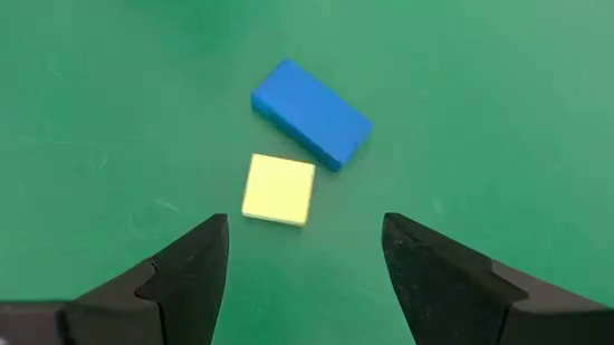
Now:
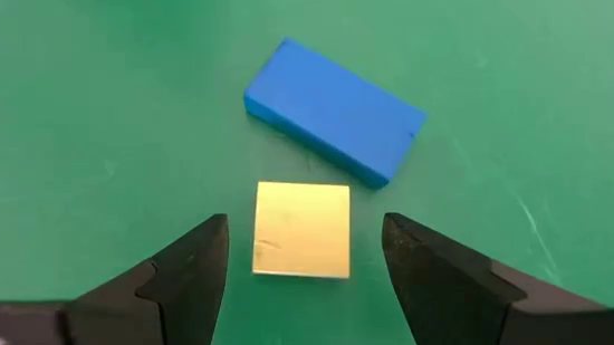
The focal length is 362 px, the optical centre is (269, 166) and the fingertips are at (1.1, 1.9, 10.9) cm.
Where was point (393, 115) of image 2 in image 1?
[351, 122]
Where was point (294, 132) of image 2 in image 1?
[282, 123]
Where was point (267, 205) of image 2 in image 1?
[256, 169]
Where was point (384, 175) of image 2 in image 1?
[339, 161]
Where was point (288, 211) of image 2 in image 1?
[271, 177]
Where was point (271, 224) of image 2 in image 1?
[258, 185]
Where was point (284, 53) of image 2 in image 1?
[284, 70]
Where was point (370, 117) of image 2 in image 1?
[335, 121]
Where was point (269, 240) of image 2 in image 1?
[255, 194]
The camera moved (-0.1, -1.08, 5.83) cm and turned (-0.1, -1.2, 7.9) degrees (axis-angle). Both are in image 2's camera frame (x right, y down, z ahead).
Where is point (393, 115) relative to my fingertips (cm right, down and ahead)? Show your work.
Match in image 1: (351, 122)
Lens distortion: small
Corrected for the turn = (351, 122) rotated by (0.1, 1.2, -7.9) degrees = (352, 110)
Shift in x = 352 - 393 = -41 px
Pixels from centre = 352 - 269 = 83 px
Depth = (focal length * move right - pixels from centre * move ahead) / shift = (362 * (-0.1) - 83 * 5.83) / (-41) = (-36.2 - 483.89) / (-41) = -520.09 / (-41) = 12.7 cm
Right of the camera = (x - centre x) * depth / focal length = (393 - 269) * 12.7 / 362 = 4.4 cm
Down from the camera = (y - centre y) * depth / focal length = (115 - 166) * 12.7 / 362 = -1.8 cm
From the fingertips = (right, down, depth) - fingertips = (4.4, -1.8, 12.7) - (1.1, 1.9, 10.9) = (3.3, -3.7, 1.8) cm
Would the fingertips close on that exact spot? no
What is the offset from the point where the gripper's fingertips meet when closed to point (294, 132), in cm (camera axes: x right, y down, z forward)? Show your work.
Match in image 1: (282, 123)
Lens distortion: small, but the parallax is too slight for a reliable depth
Estimated depth: about 13.2 cm
Right of the camera = (x - centre x) * depth / focal length = (294 - 269) * 13.2 / 362 = 0.9 cm
Down from the camera = (y - centre y) * depth / focal length = (132 - 166) * 13.2 / 362 = -1.2 cm
From the fingertips = (right, down, depth) - fingertips = (0.9, -1.2, 13.2) - (1.1, 1.9, 10.9) = (-0.2, -3.1, 2.3) cm
Would the fingertips close on that exact spot? no
